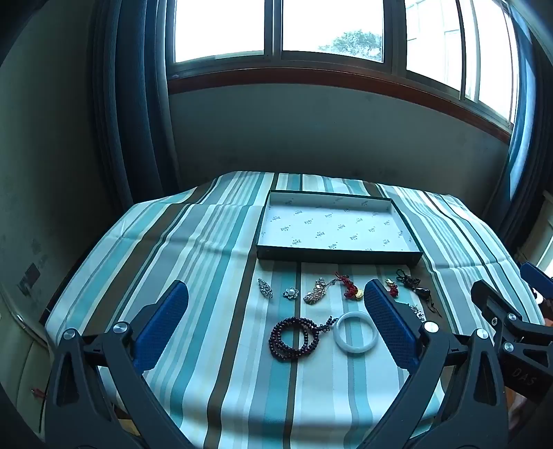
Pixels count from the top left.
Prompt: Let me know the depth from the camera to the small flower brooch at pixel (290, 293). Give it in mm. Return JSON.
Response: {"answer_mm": 323}

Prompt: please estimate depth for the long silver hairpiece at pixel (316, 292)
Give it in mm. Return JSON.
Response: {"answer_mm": 325}

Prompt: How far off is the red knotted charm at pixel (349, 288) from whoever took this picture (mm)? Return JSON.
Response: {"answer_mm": 327}

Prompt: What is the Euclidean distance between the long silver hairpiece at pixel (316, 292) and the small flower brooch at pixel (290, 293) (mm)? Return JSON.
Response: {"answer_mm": 43}

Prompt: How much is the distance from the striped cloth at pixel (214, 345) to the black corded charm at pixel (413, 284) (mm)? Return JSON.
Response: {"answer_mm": 349}

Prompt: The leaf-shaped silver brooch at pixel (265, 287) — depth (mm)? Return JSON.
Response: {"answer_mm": 328}

